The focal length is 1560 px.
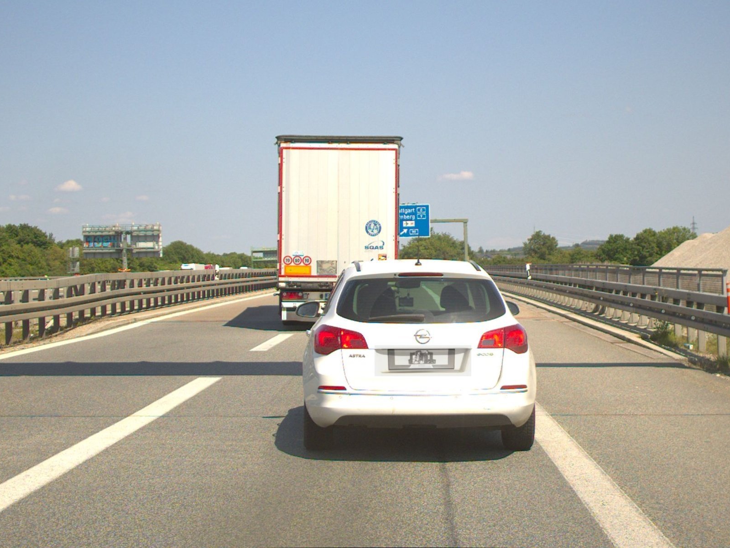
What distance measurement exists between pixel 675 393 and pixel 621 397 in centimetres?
93

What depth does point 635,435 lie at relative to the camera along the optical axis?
511 inches

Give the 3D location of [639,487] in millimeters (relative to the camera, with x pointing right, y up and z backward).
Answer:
(1782, -1379, -10144)

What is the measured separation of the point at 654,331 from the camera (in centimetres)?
2821

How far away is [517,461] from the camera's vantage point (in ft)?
35.7

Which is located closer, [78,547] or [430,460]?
[78,547]

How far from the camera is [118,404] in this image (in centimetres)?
1599

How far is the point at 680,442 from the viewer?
12.6m

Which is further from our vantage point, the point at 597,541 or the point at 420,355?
the point at 420,355

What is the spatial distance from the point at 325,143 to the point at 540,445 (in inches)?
836

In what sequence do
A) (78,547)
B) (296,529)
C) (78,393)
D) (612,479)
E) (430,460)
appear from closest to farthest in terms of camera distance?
(78,547)
(296,529)
(612,479)
(430,460)
(78,393)

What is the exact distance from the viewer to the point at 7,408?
1562 cm

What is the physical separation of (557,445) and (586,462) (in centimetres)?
116

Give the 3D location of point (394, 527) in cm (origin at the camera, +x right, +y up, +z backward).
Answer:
(17, -140, -873)

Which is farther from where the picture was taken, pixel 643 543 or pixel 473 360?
pixel 473 360

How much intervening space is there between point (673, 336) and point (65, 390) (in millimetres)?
13245

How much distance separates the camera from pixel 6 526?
877 centimetres

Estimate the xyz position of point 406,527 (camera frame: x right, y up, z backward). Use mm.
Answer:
(231, -1396, -8680)

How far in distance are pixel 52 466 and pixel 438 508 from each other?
130 inches

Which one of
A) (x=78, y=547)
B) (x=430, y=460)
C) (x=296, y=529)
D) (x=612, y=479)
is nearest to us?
(x=78, y=547)

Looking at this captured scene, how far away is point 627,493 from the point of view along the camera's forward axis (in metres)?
9.86

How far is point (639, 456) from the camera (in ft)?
38.2

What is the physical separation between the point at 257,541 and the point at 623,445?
15.9 feet
